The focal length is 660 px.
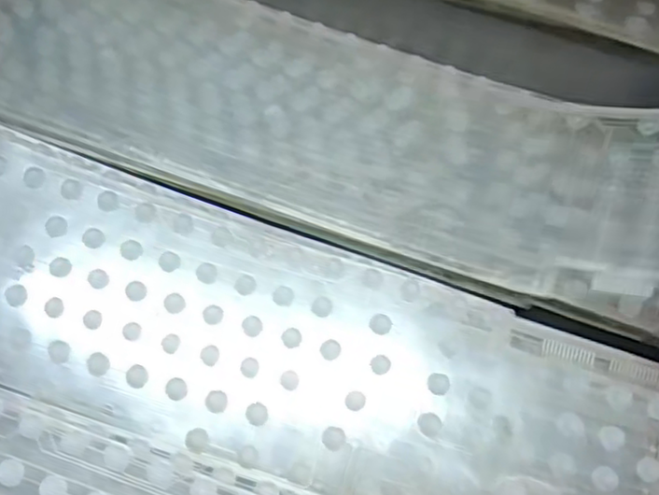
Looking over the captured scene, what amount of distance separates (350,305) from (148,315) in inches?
3.75

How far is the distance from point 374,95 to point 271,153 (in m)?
0.067

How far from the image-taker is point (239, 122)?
35.7cm

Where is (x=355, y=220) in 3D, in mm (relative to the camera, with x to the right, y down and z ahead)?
(12, -13, 343)

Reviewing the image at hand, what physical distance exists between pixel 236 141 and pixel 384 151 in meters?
0.078

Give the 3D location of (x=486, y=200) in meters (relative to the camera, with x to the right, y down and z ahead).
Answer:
(0.080, -0.023, 0.358)

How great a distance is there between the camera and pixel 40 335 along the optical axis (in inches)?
11.29

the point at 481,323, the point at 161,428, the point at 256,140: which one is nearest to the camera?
the point at 161,428

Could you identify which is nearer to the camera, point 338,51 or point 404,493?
point 404,493

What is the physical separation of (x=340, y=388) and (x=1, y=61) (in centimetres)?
24.9

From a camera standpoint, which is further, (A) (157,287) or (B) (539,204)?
(B) (539,204)

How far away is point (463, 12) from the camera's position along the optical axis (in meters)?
0.442

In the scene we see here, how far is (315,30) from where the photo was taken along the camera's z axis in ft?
1.278

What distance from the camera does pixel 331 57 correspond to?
38.1 centimetres

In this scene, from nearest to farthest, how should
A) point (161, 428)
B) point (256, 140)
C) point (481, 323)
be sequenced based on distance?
point (161, 428) < point (481, 323) < point (256, 140)

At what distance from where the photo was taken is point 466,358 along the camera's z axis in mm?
309

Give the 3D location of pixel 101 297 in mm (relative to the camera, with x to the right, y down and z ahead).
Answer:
(-108, 23, 301)

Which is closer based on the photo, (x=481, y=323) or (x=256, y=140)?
(x=481, y=323)

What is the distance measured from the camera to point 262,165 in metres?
0.349

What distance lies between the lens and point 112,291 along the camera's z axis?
0.303m

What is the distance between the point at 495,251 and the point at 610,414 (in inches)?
3.64

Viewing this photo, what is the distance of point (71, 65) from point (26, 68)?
24mm

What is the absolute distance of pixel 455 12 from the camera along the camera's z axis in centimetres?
44.2
